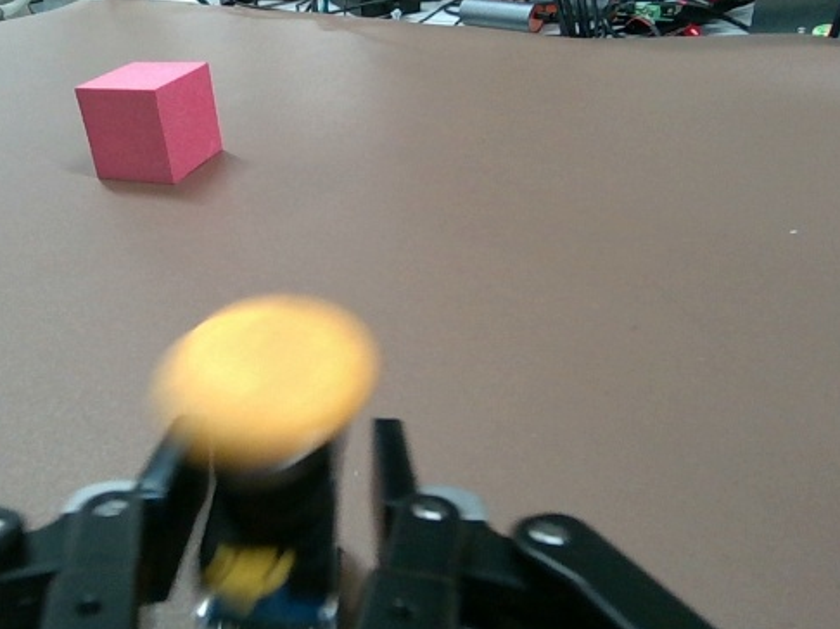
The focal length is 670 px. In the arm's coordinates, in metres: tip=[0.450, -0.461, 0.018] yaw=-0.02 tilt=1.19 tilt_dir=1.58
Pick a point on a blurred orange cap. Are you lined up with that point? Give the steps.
Blurred orange cap: pixel (268, 360)
Spot straight below the gripper: (286, 480)
Error right in the picture ~ 0.003 m
Error up in the picture ~ -0.018 m, after correcting for the viewing angle (in raw pixels, the point is above the landing spot)
Picture right, in the arm's axes = (cos(yaw), sin(yaw)) = (cos(-0.02), sin(-0.02)) = (1.000, -0.020)
Picture up, in the arm's axes = (-sin(yaw), cos(yaw)) = (0.020, 1.000)
Move = error right * picture right + error up * picture up = 0.003 * (1.000, -0.020) + (-0.018) * (0.020, 1.000) = (0.003, -0.018) m
New position = tip + move = (0.450, -0.461) + (0.003, -0.018) = (0.453, -0.479) m
Length of the move = sqrt(0.003**2 + (-0.018)**2) = 0.018 m
Lined up (within 0.02 m)? 0.018 < 0.02, so yes
